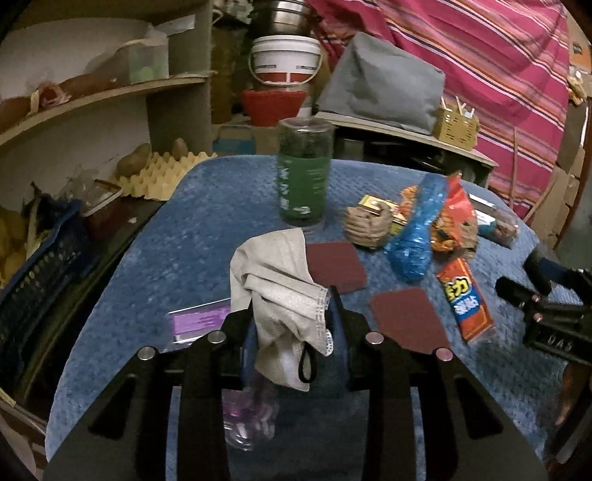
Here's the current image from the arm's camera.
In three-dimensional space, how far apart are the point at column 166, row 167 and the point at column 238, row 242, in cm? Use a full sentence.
The vector from the point at column 166, row 167 to the point at column 238, row 242 has a length of 53.2 centimetres.
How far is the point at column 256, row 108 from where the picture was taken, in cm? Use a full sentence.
Seen from the camera, the point at column 256, row 108 lies at a depth of 69.1 centimetres.
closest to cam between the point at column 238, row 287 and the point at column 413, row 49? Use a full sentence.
Weighing the point at column 238, row 287 against the point at column 413, row 49 for camera distance, the nearer is the point at column 238, row 287.
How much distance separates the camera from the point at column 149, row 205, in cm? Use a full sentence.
The estimated depth of the point at column 149, row 205 from the camera is 49.2 centimetres.
